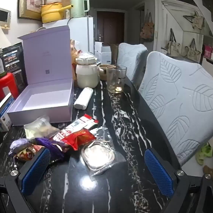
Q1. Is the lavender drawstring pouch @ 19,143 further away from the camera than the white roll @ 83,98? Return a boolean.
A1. false

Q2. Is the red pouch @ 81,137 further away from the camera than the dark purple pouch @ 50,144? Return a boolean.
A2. true

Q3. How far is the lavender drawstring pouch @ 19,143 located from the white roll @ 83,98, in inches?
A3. 10.8 inches

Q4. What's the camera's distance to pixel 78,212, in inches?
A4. 5.3 inches

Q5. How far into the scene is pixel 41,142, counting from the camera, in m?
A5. 0.207 metres

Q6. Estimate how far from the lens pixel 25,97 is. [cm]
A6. 40.2 centimetres

